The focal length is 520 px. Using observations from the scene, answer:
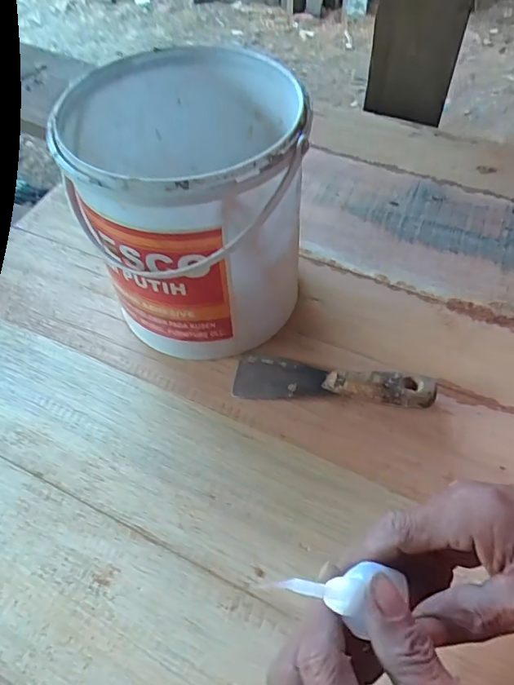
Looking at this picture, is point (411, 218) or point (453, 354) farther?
point (411, 218)

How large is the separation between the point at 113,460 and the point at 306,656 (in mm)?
229

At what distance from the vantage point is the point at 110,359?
470 millimetres

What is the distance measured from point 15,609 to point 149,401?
175 millimetres

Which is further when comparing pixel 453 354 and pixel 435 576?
pixel 453 354

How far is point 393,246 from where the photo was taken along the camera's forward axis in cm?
54.1

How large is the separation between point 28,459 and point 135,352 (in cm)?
12.5

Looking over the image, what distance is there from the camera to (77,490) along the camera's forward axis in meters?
0.397

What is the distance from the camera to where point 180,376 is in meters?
0.456

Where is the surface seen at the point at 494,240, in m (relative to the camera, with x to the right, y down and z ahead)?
(0.248, -0.107, 0.539)

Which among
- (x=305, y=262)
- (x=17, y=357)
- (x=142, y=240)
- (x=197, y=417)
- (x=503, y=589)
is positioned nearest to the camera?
(x=503, y=589)

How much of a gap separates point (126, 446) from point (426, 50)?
708 millimetres

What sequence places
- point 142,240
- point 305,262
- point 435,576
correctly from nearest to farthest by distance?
point 435,576 → point 142,240 → point 305,262

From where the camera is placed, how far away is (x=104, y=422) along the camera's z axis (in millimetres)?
430

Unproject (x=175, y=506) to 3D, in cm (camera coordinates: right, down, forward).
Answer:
(-6.1, 12.3, 38.6)

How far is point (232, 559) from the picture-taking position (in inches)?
14.23

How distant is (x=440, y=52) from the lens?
30.30 inches

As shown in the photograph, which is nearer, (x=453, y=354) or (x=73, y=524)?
(x=73, y=524)

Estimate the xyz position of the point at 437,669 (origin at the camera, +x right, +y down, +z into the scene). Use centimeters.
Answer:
(8.0, 14.4, 22.8)

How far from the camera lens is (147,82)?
0.428 meters

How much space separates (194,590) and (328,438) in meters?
0.150

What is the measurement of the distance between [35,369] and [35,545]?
0.521 ft

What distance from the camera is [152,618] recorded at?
0.343m
